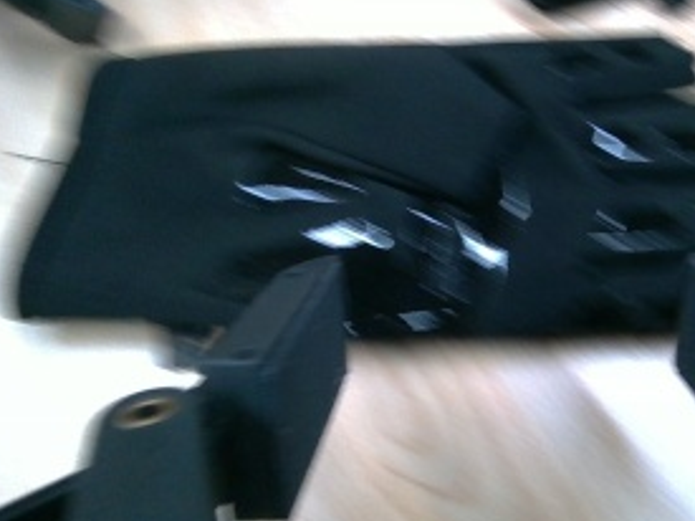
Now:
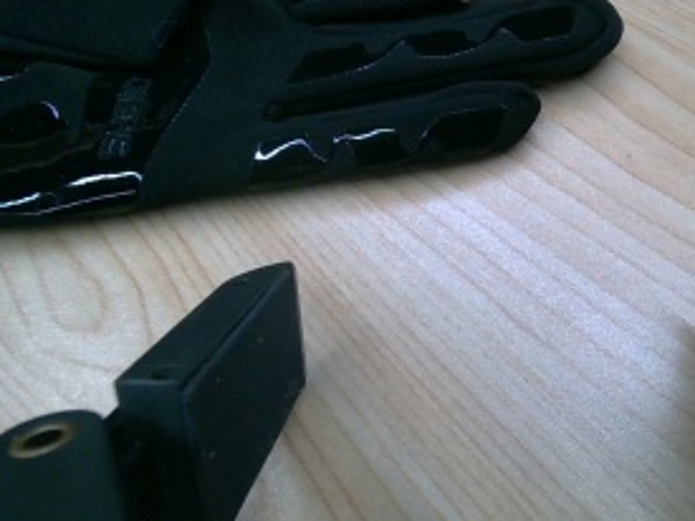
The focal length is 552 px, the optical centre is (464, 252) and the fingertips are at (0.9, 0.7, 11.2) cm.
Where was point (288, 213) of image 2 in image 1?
[578, 356]
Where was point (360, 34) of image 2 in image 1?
[656, 192]
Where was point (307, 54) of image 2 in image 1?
[609, 207]
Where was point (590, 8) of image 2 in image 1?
out of view
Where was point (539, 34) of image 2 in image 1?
out of view
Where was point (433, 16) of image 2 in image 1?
out of view
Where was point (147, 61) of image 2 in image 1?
[462, 195]
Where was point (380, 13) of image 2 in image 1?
[673, 174]
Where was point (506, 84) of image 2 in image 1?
out of view
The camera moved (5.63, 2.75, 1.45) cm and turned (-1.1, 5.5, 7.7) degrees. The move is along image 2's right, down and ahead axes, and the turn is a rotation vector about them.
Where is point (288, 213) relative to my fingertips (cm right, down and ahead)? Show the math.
Match in image 1: (578, 356)
Lens distortion: small
Corrected for the turn = (578, 356) rotated by (1.1, -5.5, -7.7) degrees = (535, 331)
Shift in x = 535 - 288 = 247 px
Pixels from centre = 535 - 464 = 71 px
Depth = (focal length * move right - pixels from centre * move ahead) / shift = (552 * 5.63 - 71 * 1.45) / 247 = (3107.76 - 102.95) / 247 = 3004.81 / 247 = 12.2 cm
Right of the camera = (x - centre x) * depth / focal length = (288 - 464) * 12.2 / 552 = -3.9 cm
Down from the camera = (y - centre y) * depth / focal length = (213 - 252) * 12.2 / 552 = -0.9 cm
Offset = (right, down, depth) - fingertips = (-3.9, -0.9, 12.2) - (0.9, 0.7, 11.2) = (-4.8, -1.6, 1.0) cm
If I closed now, would that point be between the fingertips? maybe
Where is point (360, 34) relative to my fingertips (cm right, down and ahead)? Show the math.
Match in image 1: (656, 192)
Lens distortion: small
Corrected for the turn = (656, 192) rotated by (1.1, -5.5, -7.7) degrees = (589, 162)
Shift in x = 589 - 360 = 229 px
Pixels from centre = 589 - 464 = 125 px
Depth = (focal length * move right - pixels from centre * move ahead) / shift = (552 * 5.63 - 125 * 1.45) / 229 = (3107.76 - 181.25) / 229 = 2926.51 / 229 = 12.8 cm
Right of the camera = (x - centre x) * depth / focal length = (360 - 464) * 12.8 / 552 = -2.4 cm
Down from the camera = (y - centre y) * depth / focal length = (34 - 252) * 12.8 / 552 = -5.1 cm
Offset = (right, down, depth) - fingertips = (-2.4, -5.1, 12.8) - (0.9, 0.7, 11.2) = (-3.3, -5.8, 1.6) cm
If I closed now, would that point be between the fingertips? no
